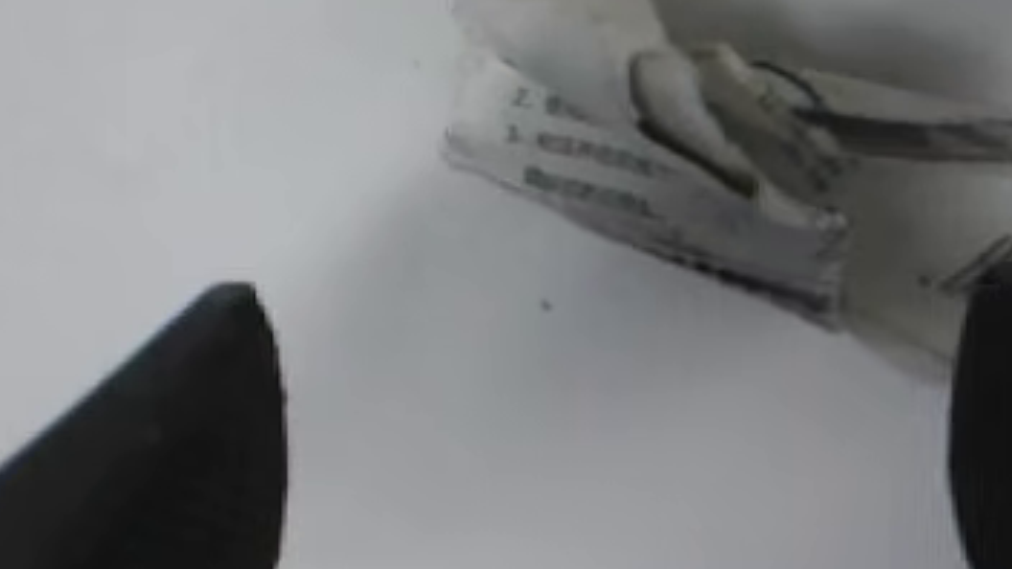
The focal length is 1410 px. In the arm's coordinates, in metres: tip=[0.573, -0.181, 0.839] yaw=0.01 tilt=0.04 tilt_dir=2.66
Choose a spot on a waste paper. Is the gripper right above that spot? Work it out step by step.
Waste paper: pixel (702, 133)
Spot straight below the gripper: (632, 171)
Error right in the image ~ 0.007 m
Error up in the image ~ 0.012 m
Image right, in the arm's axes = (cos(yaw), sin(yaw)) = (cos(0.01), sin(0.01)) = (1.000, 0.010)
Image up, in the arm's axes = (-sin(yaw), cos(yaw)) = (-0.010, 1.000)
Move = error right * image right + error up * image up = 0.007 * (1.000, 0.010) + 0.012 * (-0.010, 1.000) = (0.007, 0.012) m
Target = tip + move = (0.573, -0.181) + (0.007, 0.012) = (0.580, -0.169) m
Length of the move = sqrt(0.007**2 + 0.012**2) = 0.014 m
Lined up (within 0.02 m)? 0.014 < 0.02, so yes
